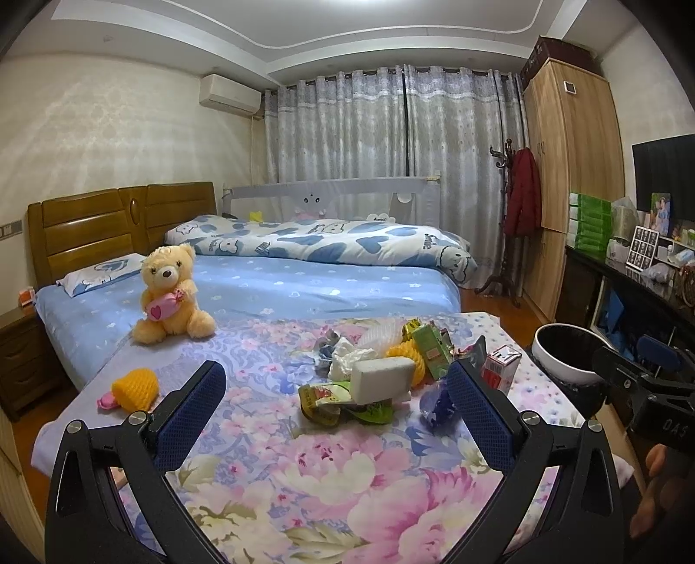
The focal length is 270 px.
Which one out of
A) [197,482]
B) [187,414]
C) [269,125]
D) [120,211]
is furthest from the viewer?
[269,125]

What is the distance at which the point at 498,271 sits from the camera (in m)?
2.213

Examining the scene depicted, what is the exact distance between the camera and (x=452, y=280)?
3.547 ft

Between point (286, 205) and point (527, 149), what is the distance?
2127 mm

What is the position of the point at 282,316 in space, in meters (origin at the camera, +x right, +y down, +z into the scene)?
(-0.148, 0.087, 0.749)

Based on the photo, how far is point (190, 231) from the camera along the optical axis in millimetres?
1822

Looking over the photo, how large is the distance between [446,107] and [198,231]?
2.467m

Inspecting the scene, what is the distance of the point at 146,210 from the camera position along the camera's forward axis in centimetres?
164.3

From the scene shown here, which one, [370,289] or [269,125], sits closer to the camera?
[370,289]

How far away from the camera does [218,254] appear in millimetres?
1578

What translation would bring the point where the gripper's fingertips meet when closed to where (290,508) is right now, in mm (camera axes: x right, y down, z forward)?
(-43, 187, 64)

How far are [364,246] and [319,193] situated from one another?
3.048ft

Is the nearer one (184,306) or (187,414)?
(187,414)

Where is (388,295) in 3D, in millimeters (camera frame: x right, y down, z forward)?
(171, 33, 837)

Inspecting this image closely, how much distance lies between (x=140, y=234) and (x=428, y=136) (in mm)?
2613

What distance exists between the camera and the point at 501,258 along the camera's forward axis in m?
2.179

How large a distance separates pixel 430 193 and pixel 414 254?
81.0 cm

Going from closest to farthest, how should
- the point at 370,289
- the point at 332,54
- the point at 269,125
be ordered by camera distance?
the point at 370,289
the point at 332,54
the point at 269,125

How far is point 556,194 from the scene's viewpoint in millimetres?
1322

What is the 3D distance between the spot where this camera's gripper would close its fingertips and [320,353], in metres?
0.315

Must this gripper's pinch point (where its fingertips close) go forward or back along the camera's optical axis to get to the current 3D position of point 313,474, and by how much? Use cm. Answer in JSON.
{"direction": "forward", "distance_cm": 10.9}

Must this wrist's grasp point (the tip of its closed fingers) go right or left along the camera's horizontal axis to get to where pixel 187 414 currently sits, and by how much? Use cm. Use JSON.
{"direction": "left", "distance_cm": 5.1}

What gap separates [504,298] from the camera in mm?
2145

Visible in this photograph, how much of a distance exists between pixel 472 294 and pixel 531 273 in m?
0.621

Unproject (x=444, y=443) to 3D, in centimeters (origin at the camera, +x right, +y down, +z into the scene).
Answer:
(13.3, 19.2, 26.5)

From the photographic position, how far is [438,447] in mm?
261
